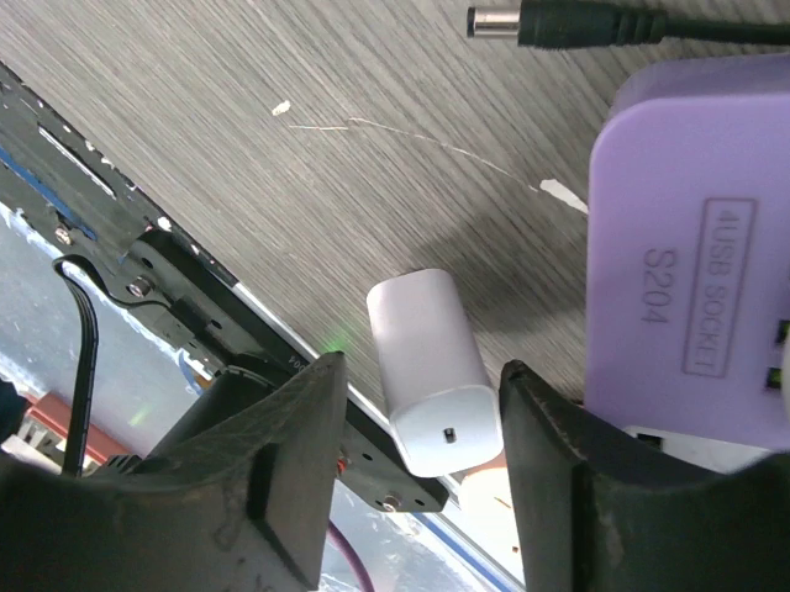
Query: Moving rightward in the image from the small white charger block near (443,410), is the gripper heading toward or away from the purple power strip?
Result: toward
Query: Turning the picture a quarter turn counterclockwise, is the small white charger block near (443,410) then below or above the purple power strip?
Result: below
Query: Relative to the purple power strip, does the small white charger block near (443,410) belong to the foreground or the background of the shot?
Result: the background
